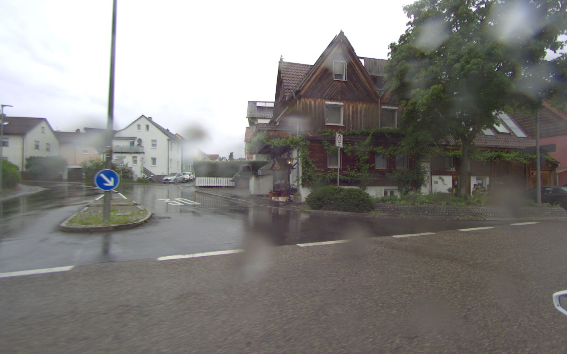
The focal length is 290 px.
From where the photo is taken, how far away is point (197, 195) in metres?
27.9

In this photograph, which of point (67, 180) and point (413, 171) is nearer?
point (413, 171)

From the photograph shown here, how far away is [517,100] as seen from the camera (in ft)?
43.3

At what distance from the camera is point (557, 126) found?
909 inches

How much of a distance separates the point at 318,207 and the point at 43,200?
4708 centimetres

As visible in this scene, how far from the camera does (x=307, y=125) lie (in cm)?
1704

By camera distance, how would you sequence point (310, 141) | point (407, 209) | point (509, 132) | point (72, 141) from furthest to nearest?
point (72, 141) > point (509, 132) > point (310, 141) > point (407, 209)

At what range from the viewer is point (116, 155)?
132 ft

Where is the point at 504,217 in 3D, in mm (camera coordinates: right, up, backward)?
(8678, -1483, -11543)

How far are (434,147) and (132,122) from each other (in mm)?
43516

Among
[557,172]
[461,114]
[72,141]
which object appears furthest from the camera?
[72,141]

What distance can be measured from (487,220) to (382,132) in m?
8.35

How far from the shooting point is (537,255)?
6.01 meters

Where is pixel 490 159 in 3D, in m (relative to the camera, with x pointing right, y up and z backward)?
(14.44, 1.36, -20.54)

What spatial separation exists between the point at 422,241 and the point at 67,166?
54.3m

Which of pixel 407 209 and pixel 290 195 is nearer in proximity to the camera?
pixel 407 209

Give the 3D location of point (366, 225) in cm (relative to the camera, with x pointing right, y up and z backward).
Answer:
(346, -192, -1246)

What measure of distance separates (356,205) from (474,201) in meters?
5.21

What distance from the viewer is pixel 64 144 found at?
2319 inches

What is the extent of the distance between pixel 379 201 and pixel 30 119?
56.6 meters

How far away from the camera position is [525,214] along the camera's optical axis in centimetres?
1205

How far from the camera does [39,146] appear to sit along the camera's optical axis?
47091 millimetres
